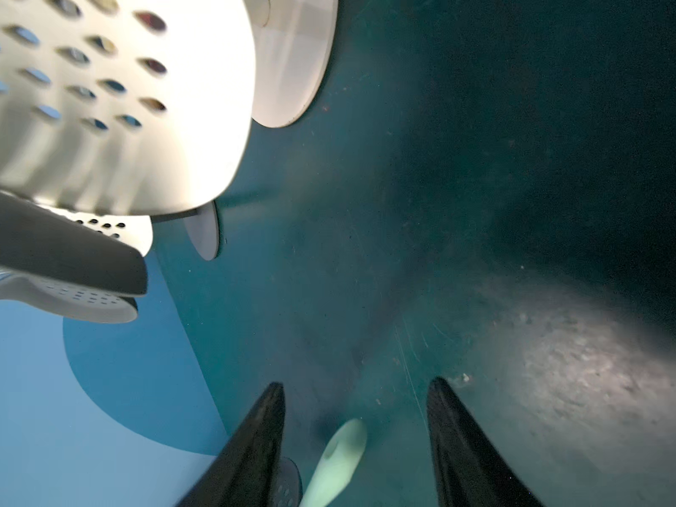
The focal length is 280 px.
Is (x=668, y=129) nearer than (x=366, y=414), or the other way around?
(x=668, y=129)

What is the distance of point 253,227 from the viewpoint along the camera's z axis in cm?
28.8

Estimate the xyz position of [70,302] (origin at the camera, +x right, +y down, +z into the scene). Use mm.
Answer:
(-271, 46, 300)

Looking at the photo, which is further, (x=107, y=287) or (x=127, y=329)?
(x=127, y=329)

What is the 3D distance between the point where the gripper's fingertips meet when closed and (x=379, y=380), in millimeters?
113

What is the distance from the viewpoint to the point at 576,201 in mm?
96

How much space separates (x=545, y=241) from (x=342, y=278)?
0.125 meters

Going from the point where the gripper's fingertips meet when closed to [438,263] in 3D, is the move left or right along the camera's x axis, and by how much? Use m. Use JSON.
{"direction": "right", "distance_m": 0.043}

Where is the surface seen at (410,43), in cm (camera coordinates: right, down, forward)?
(3.3, -9.0, 12.4)

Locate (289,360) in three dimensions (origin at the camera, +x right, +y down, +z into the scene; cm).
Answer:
(-4.9, 10.2, 30.1)

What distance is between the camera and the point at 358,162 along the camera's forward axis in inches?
6.50

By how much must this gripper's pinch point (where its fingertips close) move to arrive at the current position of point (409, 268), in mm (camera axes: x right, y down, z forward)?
(32, -38, 61)

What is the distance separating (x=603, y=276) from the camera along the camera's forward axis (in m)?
0.096

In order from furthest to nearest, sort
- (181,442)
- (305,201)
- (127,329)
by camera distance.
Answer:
(127,329), (181,442), (305,201)

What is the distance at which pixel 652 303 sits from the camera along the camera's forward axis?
0.293ft

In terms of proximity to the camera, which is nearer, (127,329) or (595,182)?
(595,182)

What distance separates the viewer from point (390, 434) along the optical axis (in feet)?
0.681

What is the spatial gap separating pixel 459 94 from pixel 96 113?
0.133 m

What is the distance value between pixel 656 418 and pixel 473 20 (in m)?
0.149

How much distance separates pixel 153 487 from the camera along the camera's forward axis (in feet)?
1.881

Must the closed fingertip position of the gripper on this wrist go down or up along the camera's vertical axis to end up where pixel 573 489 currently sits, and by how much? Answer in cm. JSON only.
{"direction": "down", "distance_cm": 4.8}

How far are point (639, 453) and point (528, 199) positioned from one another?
94 millimetres

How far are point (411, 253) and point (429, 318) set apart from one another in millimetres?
35

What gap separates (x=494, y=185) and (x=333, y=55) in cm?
11.4

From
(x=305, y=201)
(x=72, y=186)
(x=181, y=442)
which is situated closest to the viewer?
(x=72, y=186)

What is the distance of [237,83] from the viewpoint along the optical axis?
3.24 inches

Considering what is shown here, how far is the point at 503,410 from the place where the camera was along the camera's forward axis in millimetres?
138
